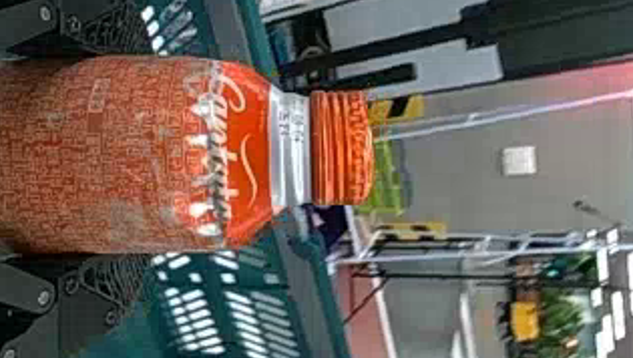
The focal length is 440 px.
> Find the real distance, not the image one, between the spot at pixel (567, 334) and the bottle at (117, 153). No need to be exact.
About 5.2 meters apart.
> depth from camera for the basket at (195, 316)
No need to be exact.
Close to 0.5 meters.
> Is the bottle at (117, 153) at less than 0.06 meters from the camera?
No
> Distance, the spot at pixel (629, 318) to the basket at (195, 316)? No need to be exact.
Roughly 4.8 meters.
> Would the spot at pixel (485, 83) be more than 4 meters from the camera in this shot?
No
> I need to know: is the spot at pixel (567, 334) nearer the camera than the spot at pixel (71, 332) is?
No
